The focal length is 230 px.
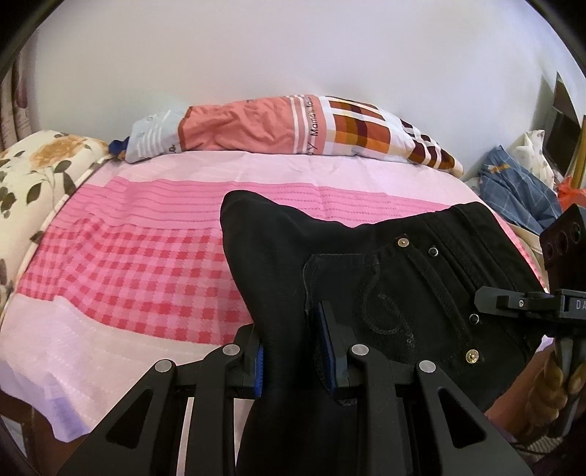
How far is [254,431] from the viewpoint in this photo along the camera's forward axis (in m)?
0.085

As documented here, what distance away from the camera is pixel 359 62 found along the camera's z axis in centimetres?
47.5

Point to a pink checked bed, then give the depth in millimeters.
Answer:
[139, 264], 240 millimeters

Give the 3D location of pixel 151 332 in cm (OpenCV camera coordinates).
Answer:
(-14.8, 8.8, 18.8)

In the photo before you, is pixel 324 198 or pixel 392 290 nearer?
pixel 392 290

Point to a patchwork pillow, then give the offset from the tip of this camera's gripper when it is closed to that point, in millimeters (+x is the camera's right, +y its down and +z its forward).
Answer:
(303,128), offset (23, -308, 338)

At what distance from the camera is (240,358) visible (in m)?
0.078

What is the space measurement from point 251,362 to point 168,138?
52.4cm

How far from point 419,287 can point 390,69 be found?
701 mm

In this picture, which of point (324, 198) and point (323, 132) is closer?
point (324, 198)

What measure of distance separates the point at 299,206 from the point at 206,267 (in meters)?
0.177

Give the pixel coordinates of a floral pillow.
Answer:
[33,175]

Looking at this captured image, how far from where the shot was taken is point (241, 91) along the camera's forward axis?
0.508m

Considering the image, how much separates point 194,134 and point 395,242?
0.489 meters

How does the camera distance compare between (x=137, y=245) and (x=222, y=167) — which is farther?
(x=222, y=167)

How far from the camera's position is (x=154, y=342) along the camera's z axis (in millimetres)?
181

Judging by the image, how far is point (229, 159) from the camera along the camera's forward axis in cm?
44.1

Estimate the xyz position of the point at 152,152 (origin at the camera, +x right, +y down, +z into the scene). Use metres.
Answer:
(-0.332, -0.223, 0.420)

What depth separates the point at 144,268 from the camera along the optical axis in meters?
0.238

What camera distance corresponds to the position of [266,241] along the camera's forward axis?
149 mm
